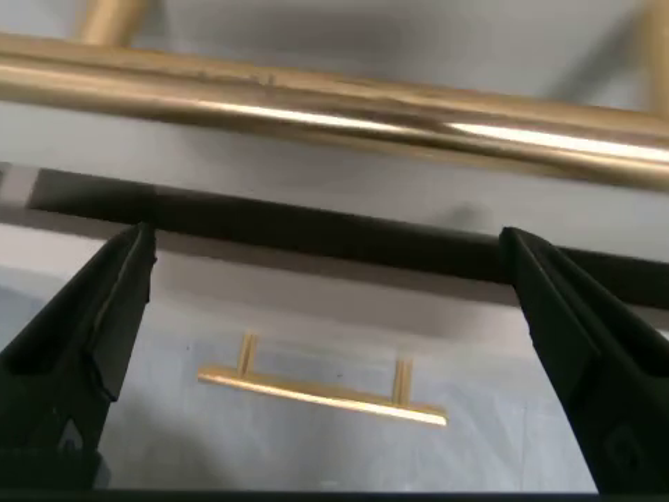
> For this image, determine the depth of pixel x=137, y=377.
67.9 cm
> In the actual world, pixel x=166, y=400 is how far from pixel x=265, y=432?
15.6 cm
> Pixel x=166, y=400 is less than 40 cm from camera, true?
no
